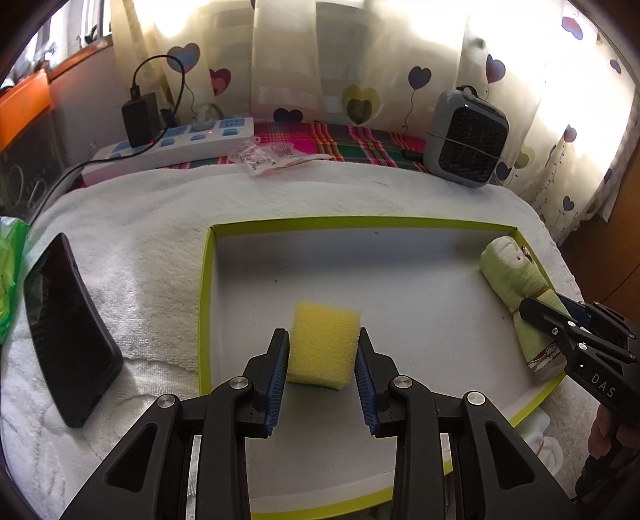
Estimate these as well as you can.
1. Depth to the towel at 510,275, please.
roughly 149 mm
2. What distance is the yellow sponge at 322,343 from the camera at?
roughly 106 mm
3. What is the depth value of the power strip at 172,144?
roughly 231 mm
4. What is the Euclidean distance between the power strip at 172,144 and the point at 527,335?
roughly 402 mm
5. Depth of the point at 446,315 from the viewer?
roughly 156 mm
